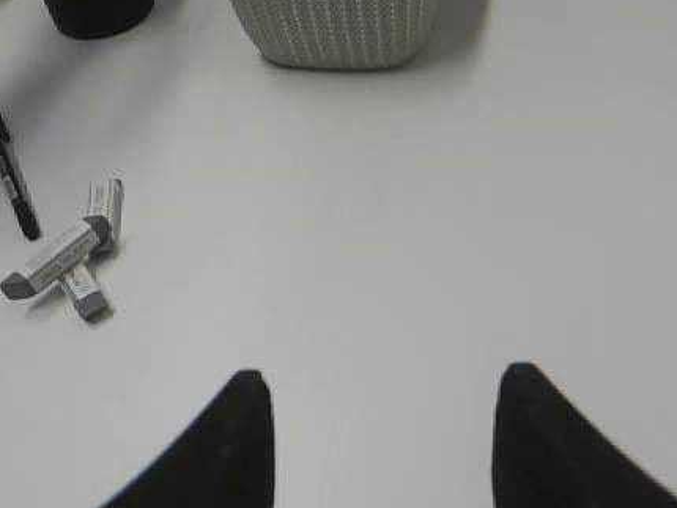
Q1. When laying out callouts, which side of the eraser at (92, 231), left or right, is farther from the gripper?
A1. left

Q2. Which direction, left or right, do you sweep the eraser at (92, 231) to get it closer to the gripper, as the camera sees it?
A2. right

